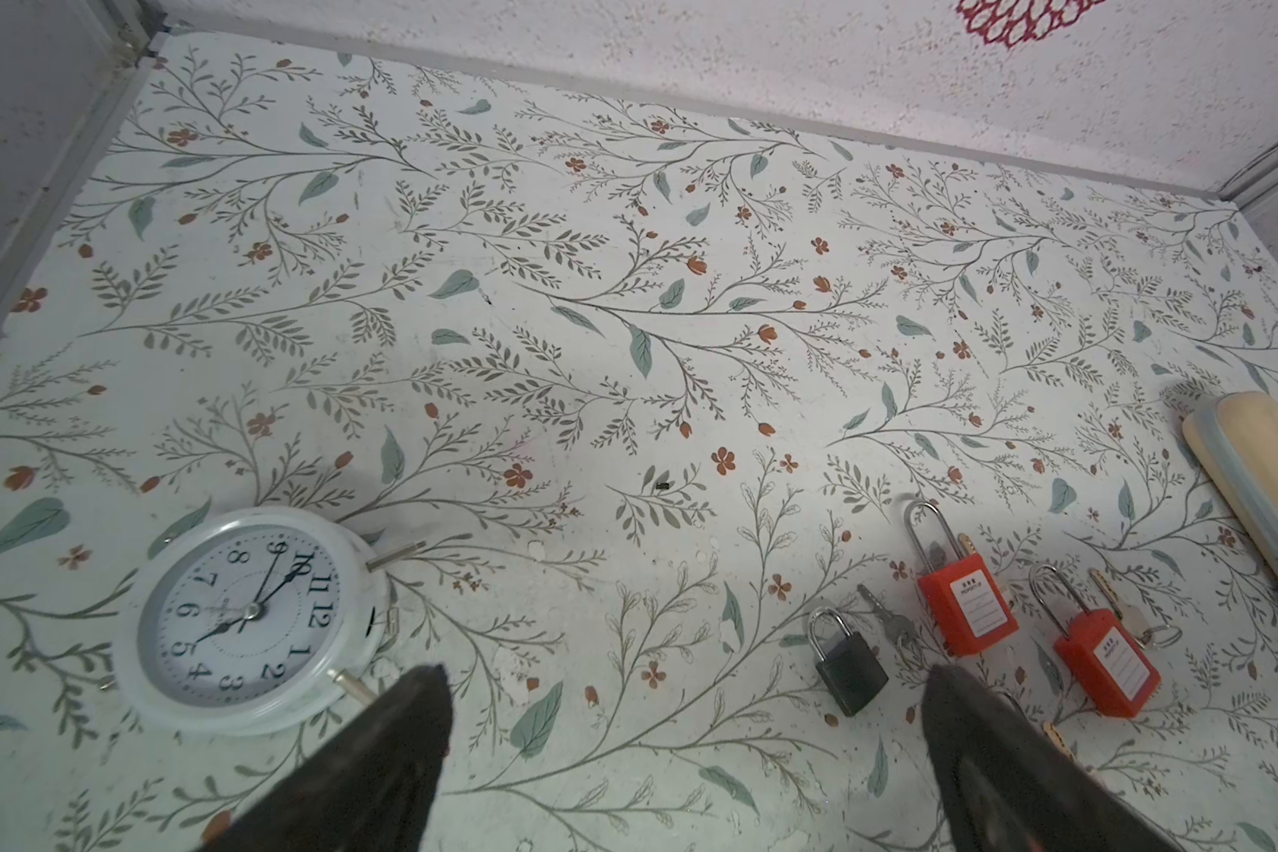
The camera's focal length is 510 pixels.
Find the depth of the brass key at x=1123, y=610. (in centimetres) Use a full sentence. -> The distance from the camera to the brass key at x=1123, y=610 is 34.9 centimetres.
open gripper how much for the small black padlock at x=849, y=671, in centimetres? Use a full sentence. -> Measured across, the small black padlock at x=849, y=671 comes to 3.3 centimetres.
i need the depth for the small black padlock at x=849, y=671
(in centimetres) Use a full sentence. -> The small black padlock at x=849, y=671 appears at a camera distance of 28.2 centimetres.
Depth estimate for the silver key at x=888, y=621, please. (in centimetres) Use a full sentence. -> The silver key at x=888, y=621 has a depth from the camera of 31.0 centimetres.
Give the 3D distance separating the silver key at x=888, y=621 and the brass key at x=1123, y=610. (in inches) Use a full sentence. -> In the real scene, the silver key at x=888, y=621 and the brass key at x=1123, y=610 are separated by 7.1 inches, point to point.
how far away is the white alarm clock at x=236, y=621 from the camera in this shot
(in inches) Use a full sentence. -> The camera is separated from the white alarm clock at x=236, y=621 by 8.3 inches.
